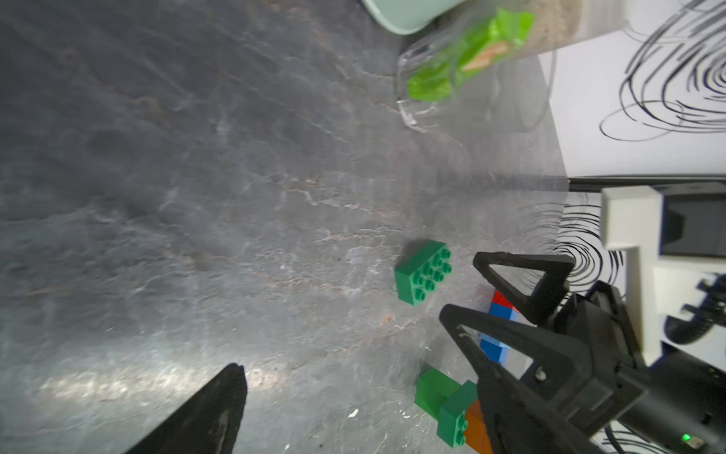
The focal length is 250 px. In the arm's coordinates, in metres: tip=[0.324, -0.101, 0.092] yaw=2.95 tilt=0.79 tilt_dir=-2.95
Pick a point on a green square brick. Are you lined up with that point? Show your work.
Green square brick: pixel (424, 270)
Where the gripper would land if lowered straight down: (266, 296)
Gap right in the image: about 0.140 m
Gap up in the image: about -0.014 m, ignoring height (the point only appears above the landing spot because of the viewpoint)
Image right, in the arm's axes = (cos(yaw), sin(yaw)) = (cos(2.95), sin(2.95)) = (-0.982, 0.190)
Image up, in the arm's axes = (-sin(yaw), cos(yaw)) = (-0.190, -0.982)
Move = gap right * image right + gap up * image up = 0.140 * (-0.982, 0.190) + (-0.014) * (-0.190, -0.982) = (-0.135, 0.040) m
Target = tip + move = (0.324, -0.101) + (-0.135, 0.040) = (0.189, -0.061) m
Length of the move = sqrt((-0.135)^2 + 0.040^2) = 0.141 m
Lined up (within 0.02 m)? 0.141 >= 0.02, so no
